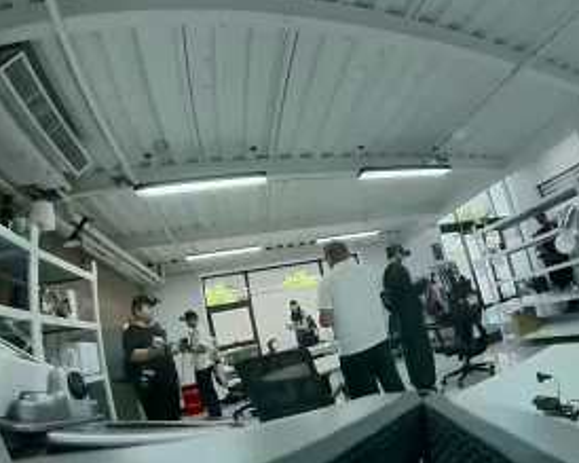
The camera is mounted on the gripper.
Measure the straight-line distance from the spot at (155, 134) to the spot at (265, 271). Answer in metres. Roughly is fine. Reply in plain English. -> Straight-line distance, the spot at (155, 134) to the spot at (265, 271): 2.77 metres.
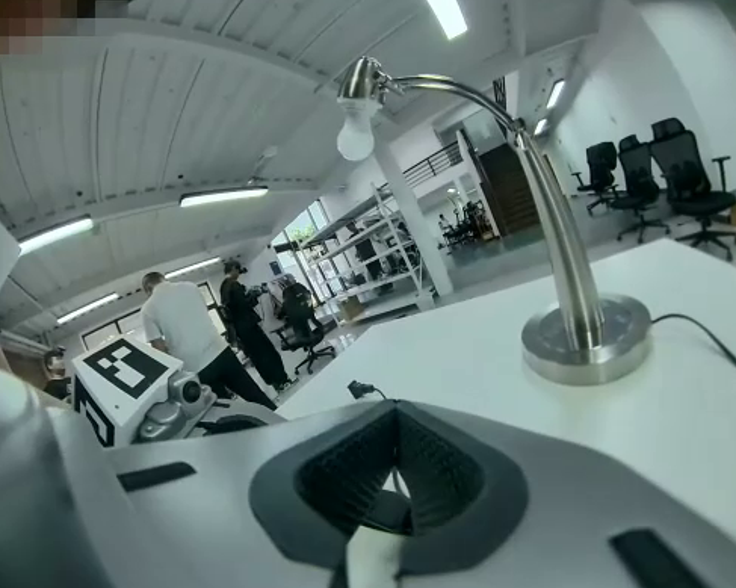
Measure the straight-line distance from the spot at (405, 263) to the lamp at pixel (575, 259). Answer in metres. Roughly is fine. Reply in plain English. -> Straight-line distance, the spot at (405, 263) to the lamp at pixel (575, 259): 3.25 metres.
